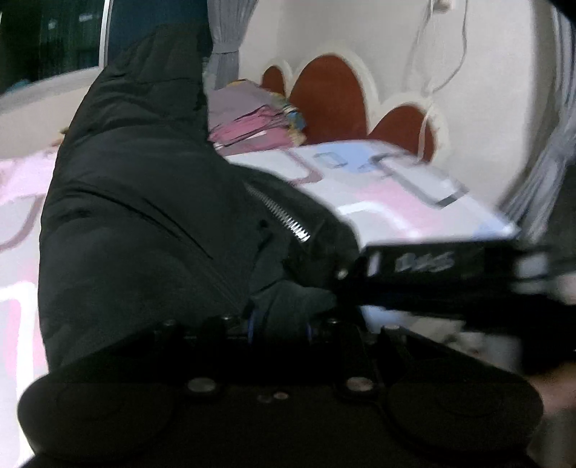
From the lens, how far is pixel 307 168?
0.57 m

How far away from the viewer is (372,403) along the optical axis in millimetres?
52

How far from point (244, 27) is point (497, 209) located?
1.86 m

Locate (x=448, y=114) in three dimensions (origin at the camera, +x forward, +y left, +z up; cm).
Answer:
(87.3, -70.0, 53.8)

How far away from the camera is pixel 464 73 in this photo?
2.417 ft

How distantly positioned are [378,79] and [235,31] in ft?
3.44

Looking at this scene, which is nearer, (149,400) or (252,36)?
(149,400)

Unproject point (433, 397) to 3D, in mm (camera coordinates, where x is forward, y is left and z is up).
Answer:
(49, -37, -37)

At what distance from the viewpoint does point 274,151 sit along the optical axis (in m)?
0.63

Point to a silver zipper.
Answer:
(284,216)

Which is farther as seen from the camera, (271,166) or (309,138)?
(309,138)

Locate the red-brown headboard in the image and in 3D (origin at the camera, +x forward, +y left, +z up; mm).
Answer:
[331, 101], at (1292, -272, 763)

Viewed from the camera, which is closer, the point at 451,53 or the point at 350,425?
the point at 350,425

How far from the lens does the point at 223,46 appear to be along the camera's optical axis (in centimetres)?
141.3

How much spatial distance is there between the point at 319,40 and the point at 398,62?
0.59 meters

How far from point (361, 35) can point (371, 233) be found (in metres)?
1.28

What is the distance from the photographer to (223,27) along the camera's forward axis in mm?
1310

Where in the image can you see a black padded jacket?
[137, 202]

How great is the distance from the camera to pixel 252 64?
1.65 meters

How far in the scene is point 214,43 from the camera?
1.39 m

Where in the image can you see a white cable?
(464,48)
